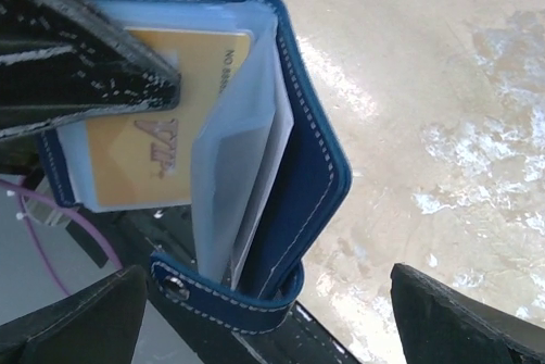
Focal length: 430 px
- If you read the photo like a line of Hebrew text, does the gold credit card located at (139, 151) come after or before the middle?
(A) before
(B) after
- (B) after
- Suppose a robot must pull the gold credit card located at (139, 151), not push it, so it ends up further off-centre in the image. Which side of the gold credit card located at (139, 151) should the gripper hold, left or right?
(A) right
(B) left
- (B) left
